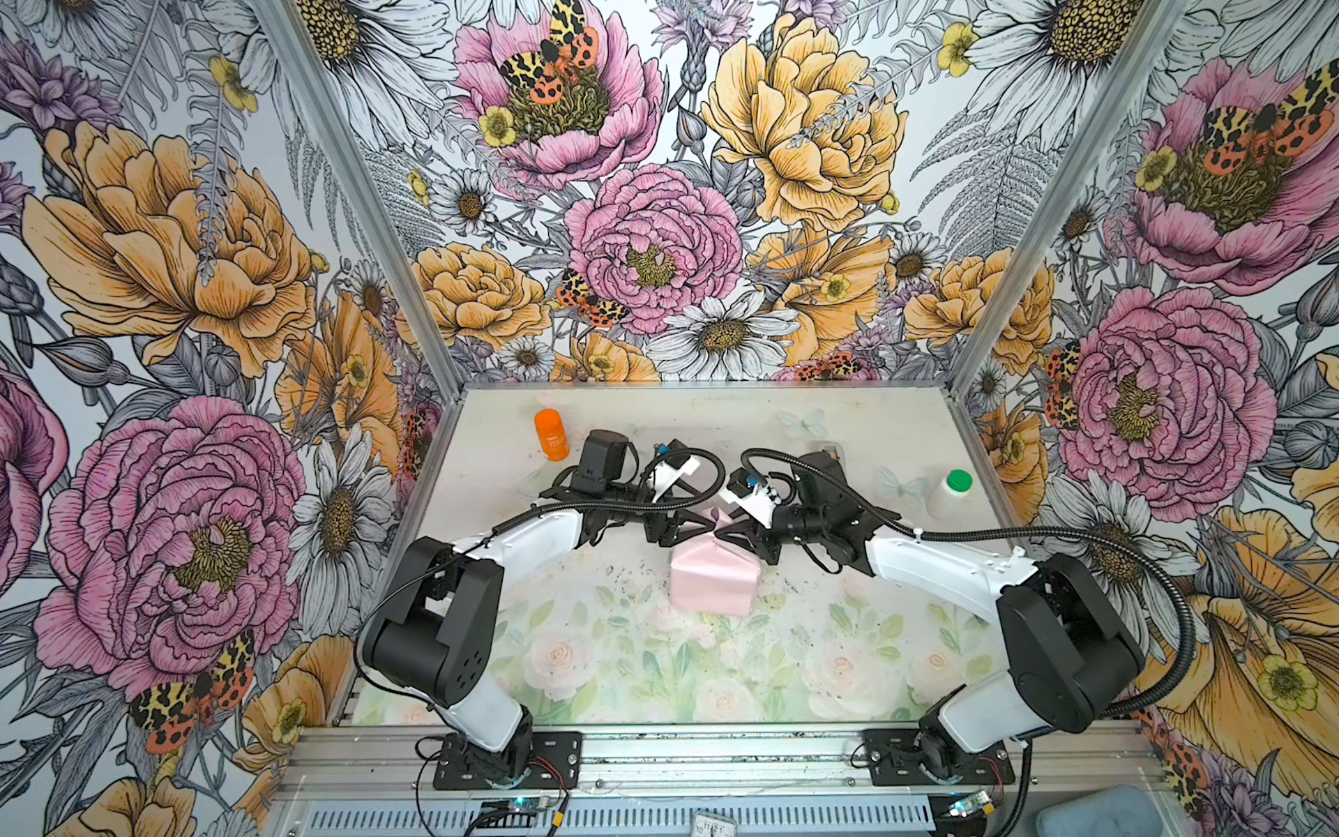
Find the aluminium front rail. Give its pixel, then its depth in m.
(731, 759), 0.765 m
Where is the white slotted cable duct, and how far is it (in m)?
(763, 815), 0.713 m
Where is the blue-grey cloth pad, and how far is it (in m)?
(1125, 808), 0.687 m
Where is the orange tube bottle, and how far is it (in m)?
(551, 431), 1.051 m
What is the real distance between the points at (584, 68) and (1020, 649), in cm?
93.4
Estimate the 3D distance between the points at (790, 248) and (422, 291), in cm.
75.2
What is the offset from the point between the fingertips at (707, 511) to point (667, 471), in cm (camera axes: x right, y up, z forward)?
-6.1, 6.9, -8.1
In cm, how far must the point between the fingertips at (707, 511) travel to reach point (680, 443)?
13.7
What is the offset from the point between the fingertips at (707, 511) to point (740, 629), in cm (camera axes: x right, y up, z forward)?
5.6, -20.1, 4.0
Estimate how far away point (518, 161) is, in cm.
90.5
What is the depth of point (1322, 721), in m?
0.562
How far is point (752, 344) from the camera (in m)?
1.217
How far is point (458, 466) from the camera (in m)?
1.108
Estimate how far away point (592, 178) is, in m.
0.927
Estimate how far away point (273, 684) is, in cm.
72.5
